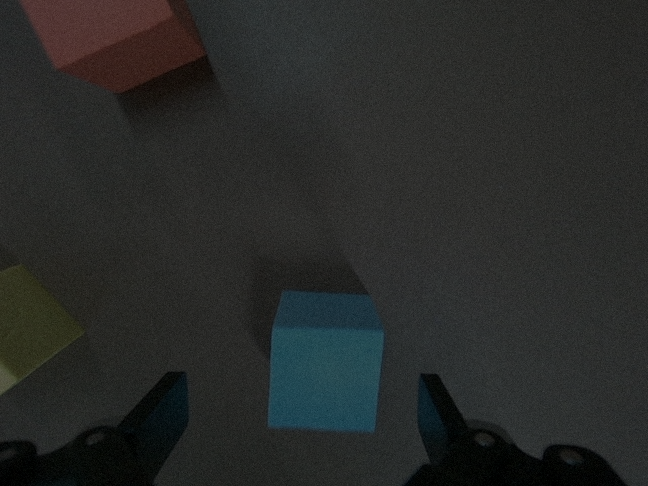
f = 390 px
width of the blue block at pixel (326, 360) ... 60 millimeters
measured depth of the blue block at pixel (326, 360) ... 212 millimeters
